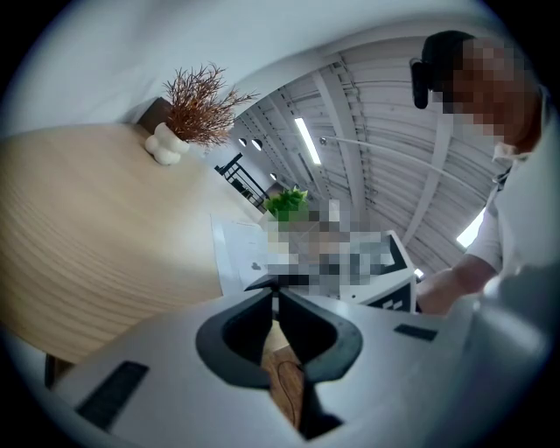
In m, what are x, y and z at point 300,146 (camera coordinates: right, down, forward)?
(0.676, -2.431, 3.754)

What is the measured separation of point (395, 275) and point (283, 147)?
18.986ft

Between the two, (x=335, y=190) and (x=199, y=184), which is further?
(x=335, y=190)

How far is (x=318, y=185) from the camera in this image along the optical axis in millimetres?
4753

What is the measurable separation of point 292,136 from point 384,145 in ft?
9.00

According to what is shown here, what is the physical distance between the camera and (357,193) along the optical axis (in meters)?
3.02

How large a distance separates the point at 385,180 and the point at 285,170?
377.6 cm

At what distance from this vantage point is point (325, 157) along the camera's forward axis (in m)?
3.43

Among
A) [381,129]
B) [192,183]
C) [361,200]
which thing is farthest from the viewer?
[361,200]

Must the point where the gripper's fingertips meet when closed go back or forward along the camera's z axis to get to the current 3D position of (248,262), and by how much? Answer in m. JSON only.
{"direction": "forward", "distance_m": 0.151}

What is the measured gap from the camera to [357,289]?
93 millimetres

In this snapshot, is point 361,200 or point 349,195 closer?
point 361,200

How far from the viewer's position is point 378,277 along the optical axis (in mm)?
88

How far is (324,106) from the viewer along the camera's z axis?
6.687ft

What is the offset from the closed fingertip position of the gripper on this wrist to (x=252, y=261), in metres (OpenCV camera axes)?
(-0.064, 0.025, 0.162)

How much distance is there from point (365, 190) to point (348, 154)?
1.30 meters

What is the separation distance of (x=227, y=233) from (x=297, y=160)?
5.05 m

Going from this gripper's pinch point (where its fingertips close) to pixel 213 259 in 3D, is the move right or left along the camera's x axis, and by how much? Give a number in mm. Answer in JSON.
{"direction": "left", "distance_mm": 121}

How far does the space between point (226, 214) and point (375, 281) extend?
1.391 feet

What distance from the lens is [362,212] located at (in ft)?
11.28

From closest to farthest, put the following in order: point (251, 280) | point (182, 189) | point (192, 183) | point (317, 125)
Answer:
point (251, 280) → point (182, 189) → point (192, 183) → point (317, 125)

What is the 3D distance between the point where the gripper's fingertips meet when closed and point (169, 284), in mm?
128

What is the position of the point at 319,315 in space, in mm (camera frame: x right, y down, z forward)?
(22, 50, 62)

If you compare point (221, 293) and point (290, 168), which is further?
point (290, 168)

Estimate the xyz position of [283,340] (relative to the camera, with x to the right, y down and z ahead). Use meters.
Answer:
(0.007, 0.200, 0.184)

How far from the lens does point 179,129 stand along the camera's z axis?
0.750 feet

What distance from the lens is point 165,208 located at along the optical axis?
18.8cm
